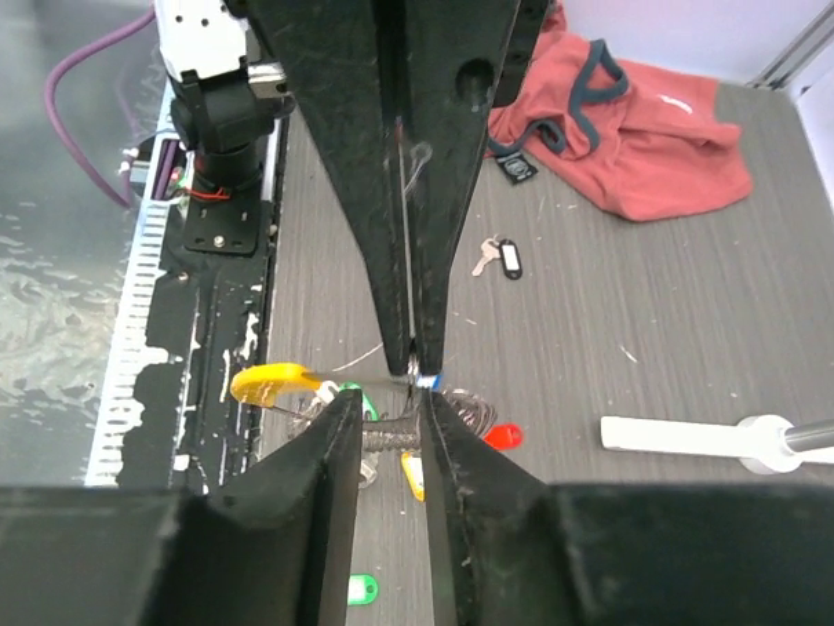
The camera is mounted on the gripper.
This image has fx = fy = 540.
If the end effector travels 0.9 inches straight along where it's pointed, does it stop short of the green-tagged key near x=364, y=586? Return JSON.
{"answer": true}
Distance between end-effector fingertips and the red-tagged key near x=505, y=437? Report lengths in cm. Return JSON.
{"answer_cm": 38.2}
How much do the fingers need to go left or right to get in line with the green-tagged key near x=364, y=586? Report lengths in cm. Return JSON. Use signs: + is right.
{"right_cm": -2.5}
